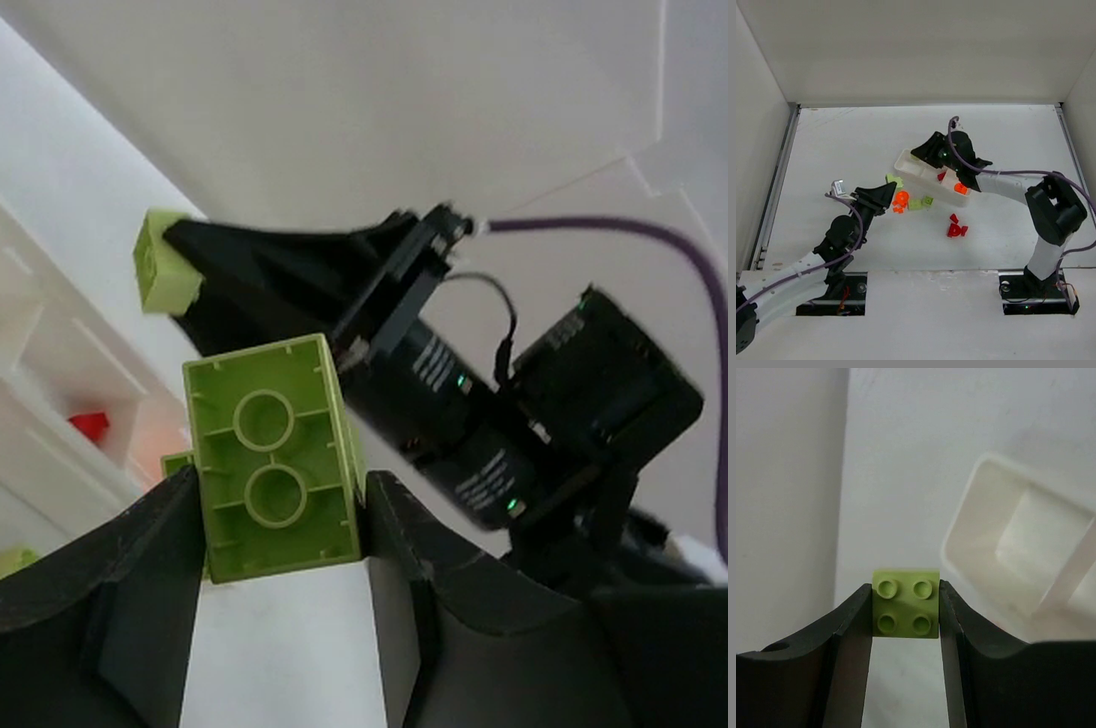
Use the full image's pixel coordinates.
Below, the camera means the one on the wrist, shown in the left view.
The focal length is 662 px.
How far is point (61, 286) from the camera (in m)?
0.360
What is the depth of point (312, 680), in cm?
57.9
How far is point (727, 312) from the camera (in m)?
0.800
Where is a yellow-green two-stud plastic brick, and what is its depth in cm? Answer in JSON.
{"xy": [272, 452], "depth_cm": 14.0}
